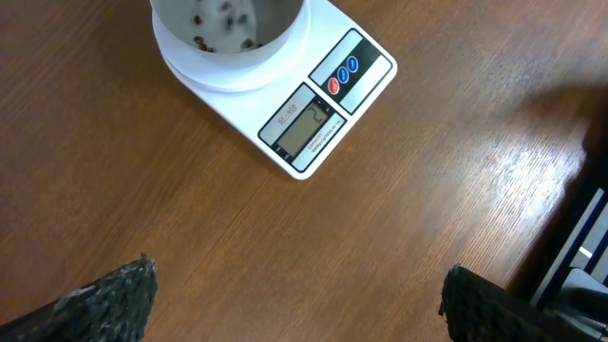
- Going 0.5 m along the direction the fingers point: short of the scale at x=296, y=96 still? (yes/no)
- no
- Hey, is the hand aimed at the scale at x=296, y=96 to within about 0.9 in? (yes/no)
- yes
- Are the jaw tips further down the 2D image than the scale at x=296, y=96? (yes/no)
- yes
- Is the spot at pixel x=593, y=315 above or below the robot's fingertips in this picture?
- below
